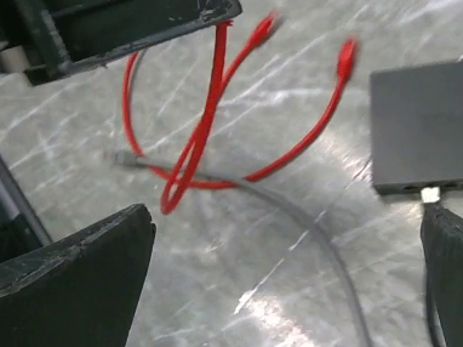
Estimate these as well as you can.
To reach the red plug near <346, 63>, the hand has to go right.
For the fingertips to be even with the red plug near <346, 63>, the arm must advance 0.256 m.
